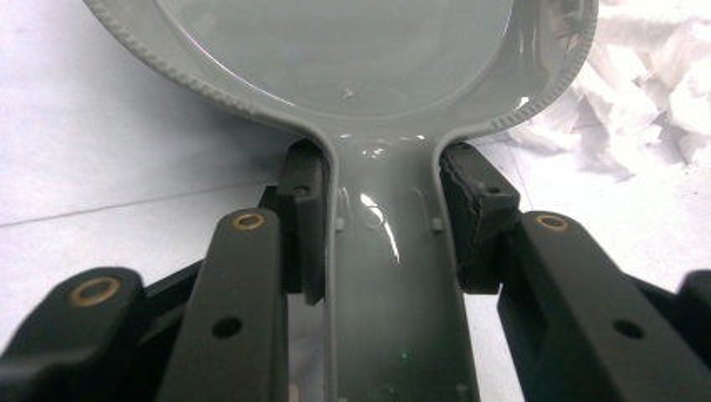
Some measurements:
depth from camera for point (306, 121)
[metres] Roughly is fine.
Answer: 0.09 m.
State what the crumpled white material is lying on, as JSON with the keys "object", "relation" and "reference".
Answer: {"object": "crumpled white material", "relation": "on", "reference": "flat white surface"}
When you look at this photo, can you tell me which of the two, point (337, 339) or the pan @ (351, 59), is positioned farther away from the camera that took it?
Answer: The pan @ (351, 59).
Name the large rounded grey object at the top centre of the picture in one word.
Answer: pan
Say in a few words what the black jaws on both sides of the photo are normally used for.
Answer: gripping objects
